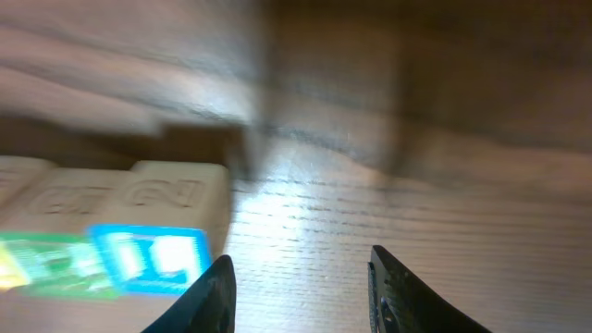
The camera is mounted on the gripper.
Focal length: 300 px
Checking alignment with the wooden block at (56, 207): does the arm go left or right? Should be left.
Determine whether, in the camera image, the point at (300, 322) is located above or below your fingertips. The point at (300, 322) appears below the fingertips in the camera image.
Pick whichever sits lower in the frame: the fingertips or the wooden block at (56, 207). In the frame, the fingertips appear lower than the wooden block at (56, 207).
